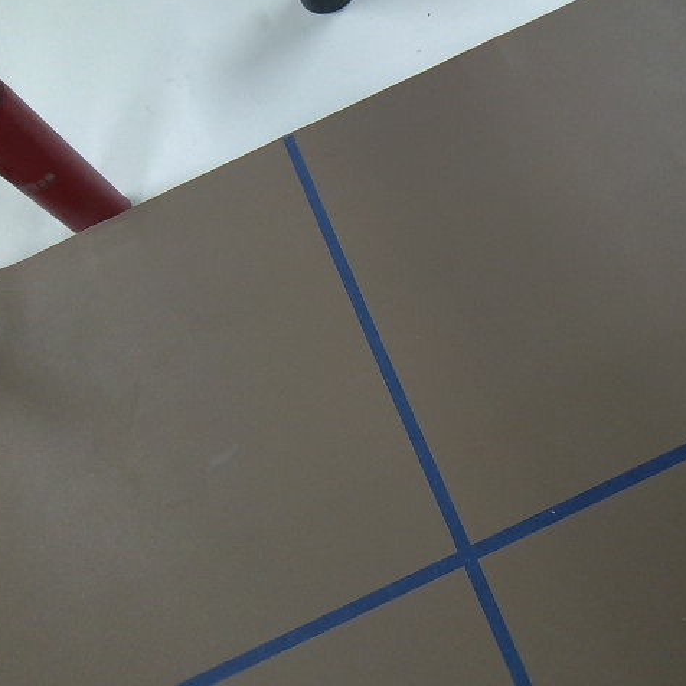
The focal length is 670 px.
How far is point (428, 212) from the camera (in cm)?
55.2
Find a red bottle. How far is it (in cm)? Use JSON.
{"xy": [36, 159], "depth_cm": 54.8}
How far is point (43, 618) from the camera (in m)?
0.484
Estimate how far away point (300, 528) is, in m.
0.479
